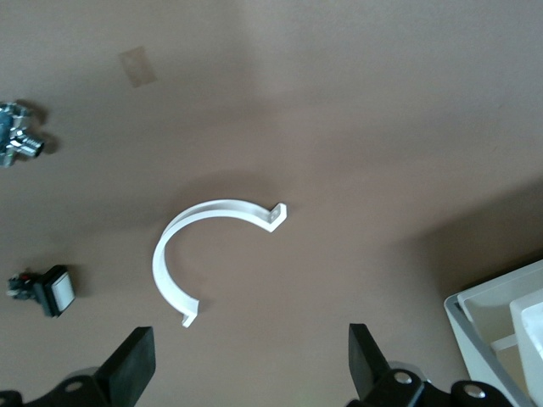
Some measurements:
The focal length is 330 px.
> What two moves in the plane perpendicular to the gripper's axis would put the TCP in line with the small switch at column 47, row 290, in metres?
Aligning the claw with the small switch at column 47, row 290 in the gripper's frame takes 0.23 metres to the left and 0.04 metres down.
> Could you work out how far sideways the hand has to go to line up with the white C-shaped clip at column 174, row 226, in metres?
Roughly 0.10 metres to the left for the white C-shaped clip at column 174, row 226.
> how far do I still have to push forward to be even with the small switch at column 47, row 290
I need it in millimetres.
I'd say 185 millimetres.
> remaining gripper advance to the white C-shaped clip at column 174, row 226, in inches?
Approx. 7 inches.
